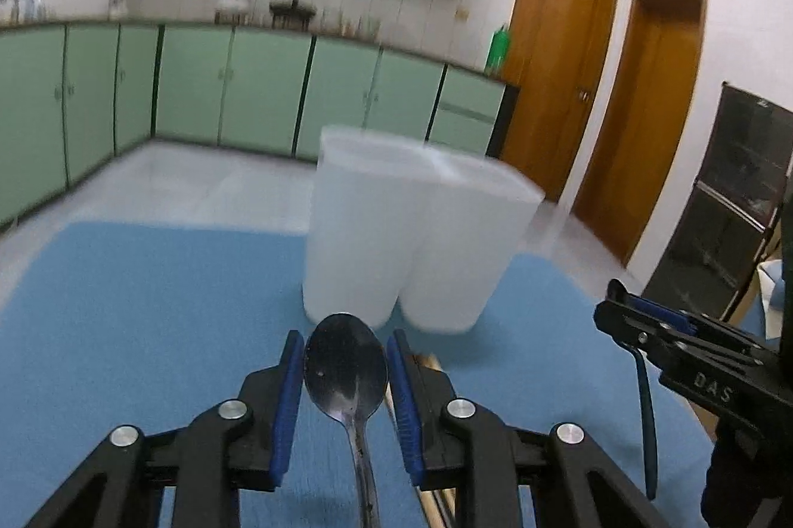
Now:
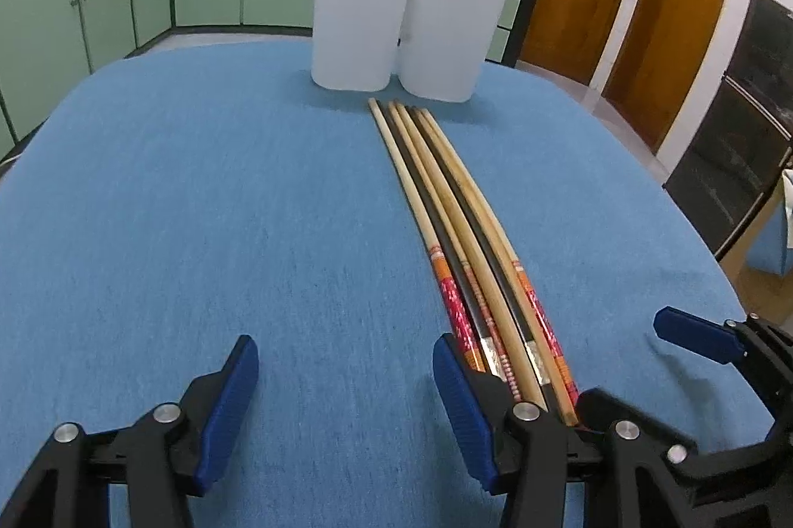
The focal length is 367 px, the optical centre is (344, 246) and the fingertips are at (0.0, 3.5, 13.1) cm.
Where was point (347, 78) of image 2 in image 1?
[342, 306]
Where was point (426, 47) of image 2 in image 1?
[438, 280]
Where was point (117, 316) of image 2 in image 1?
out of view
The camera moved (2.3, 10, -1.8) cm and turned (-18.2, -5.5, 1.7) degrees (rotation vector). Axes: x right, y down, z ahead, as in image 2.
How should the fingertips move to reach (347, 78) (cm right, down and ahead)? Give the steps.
Match in image 1: (342, 306)
Lens distortion: too large to triangulate
Estimated depth ≈ 26.9 cm
Right of the camera ≈ 0.2 cm
Down from the camera ≈ -13.2 cm
Offset = (right, down, depth) - fingertips = (0.2, -13.2, 26.9) - (0.0, 3.5, 13.1) = (0.2, -16.7, 13.8) cm
If I closed now, would that point be between the fingertips? no
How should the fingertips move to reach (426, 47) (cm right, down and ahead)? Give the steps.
Match in image 1: (438, 280)
Lens distortion: too large to triangulate
Estimated depth ≈ 25.3 cm
Right of the camera ≈ 6.4 cm
Down from the camera ≈ -15.6 cm
Offset = (right, down, depth) - fingertips = (6.4, -15.6, 25.3) - (0.0, 3.5, 13.1) = (6.4, -19.1, 12.2) cm
If I closed now, would that point be between the fingertips? no
